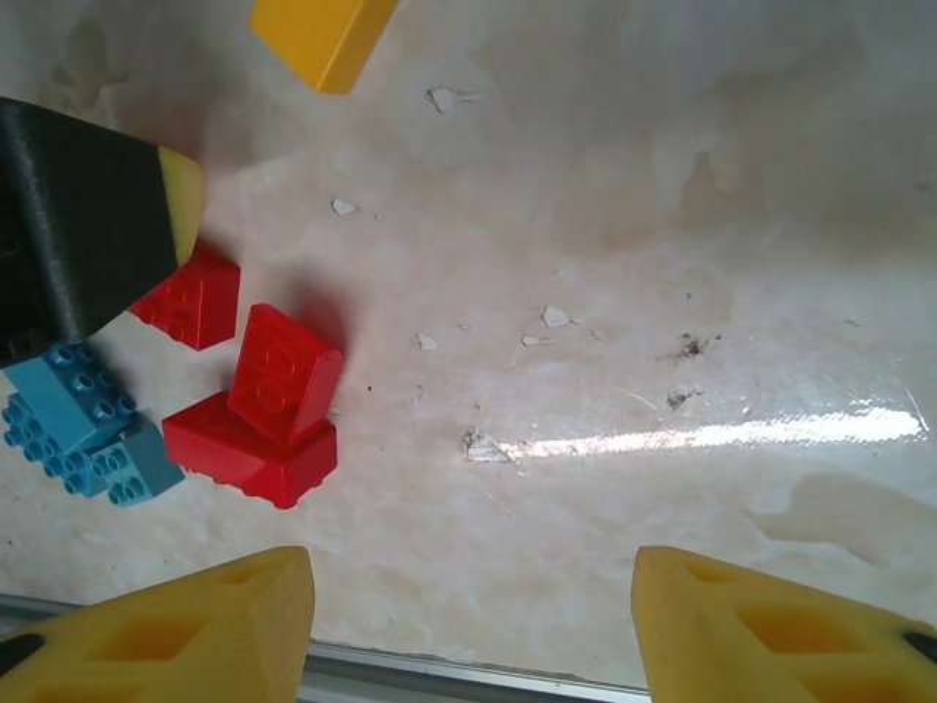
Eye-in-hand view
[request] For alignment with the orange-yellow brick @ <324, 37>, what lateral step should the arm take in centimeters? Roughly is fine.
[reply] 4 cm left.
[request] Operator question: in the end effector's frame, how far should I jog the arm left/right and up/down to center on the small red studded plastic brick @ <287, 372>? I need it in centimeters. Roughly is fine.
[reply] Go 6 cm left and 2 cm down.
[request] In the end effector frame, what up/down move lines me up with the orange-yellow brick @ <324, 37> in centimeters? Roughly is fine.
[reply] The orange-yellow brick @ <324, 37> is 8 cm up.
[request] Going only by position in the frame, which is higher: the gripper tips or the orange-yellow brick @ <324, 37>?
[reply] The orange-yellow brick @ <324, 37> is higher in the frame.
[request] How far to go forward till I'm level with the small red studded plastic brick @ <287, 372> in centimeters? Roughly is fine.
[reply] Still 11 cm.
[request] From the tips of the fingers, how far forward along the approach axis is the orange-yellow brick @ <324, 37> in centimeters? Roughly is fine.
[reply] Looks like 12 cm.
